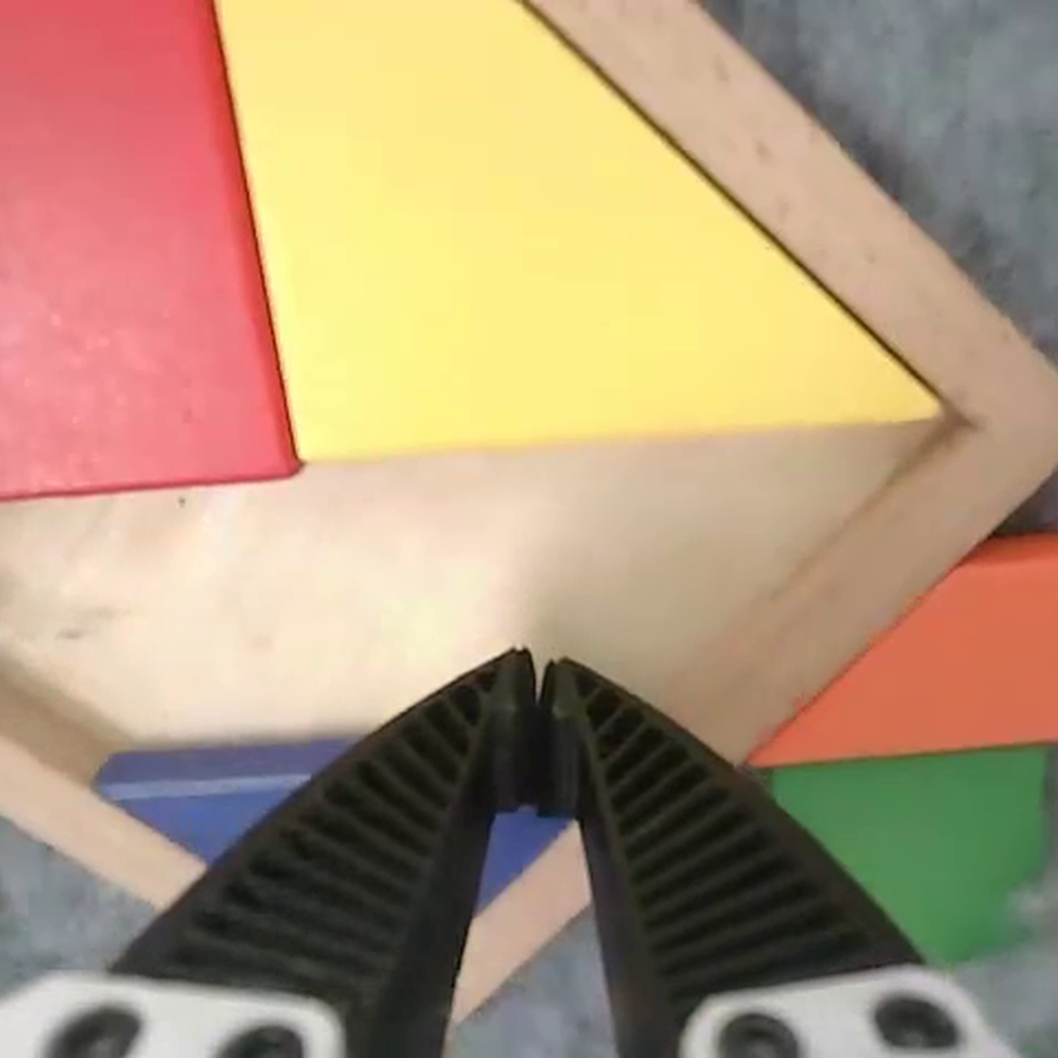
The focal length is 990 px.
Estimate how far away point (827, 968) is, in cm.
8.0
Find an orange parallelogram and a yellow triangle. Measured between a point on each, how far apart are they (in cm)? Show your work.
Orange parallelogram: at (1032, 642), depth ≈ 11.7 cm
Yellow triangle: at (530, 241), depth ≈ 10.3 cm
Offset across the image ≈ 7.2 cm
Depth offset = 11.7 - 10.3 = 1.4 cm
Distance = sqrt(offset across the image^2 + depth offset^2) = sqrt(7.2^2 + 1.4^2) = 7.3 cm
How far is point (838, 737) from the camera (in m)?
0.122
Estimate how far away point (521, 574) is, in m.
0.122
